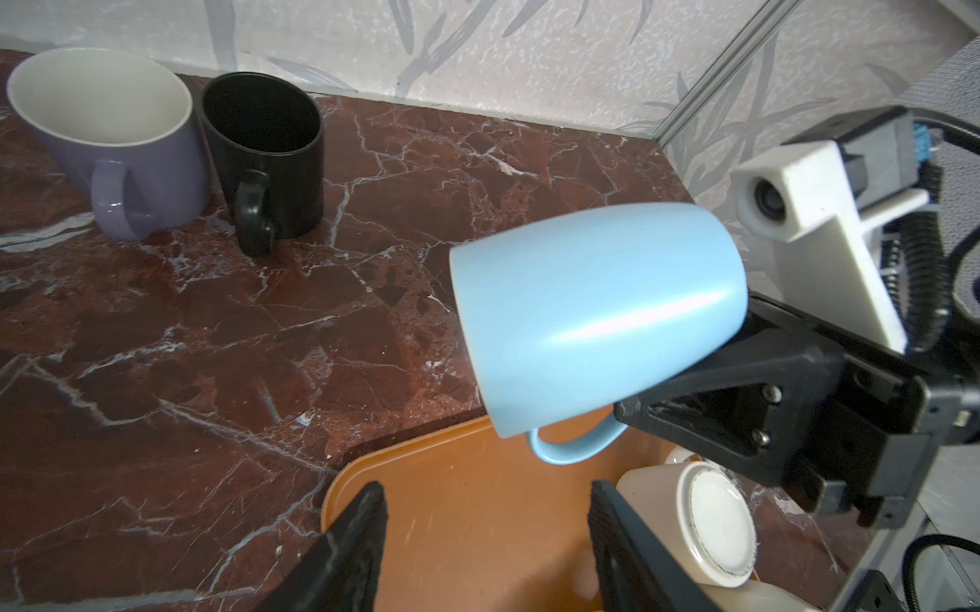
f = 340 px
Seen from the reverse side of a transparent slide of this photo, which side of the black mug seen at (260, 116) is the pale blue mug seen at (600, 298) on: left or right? Left
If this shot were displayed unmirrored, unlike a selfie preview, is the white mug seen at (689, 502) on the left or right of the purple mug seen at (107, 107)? Right
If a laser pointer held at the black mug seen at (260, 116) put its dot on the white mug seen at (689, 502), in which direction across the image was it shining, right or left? Right
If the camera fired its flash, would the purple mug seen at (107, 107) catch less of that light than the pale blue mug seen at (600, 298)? Yes
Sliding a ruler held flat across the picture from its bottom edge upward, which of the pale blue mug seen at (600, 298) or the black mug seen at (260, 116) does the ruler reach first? The pale blue mug
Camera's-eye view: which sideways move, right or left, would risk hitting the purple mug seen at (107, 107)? Left
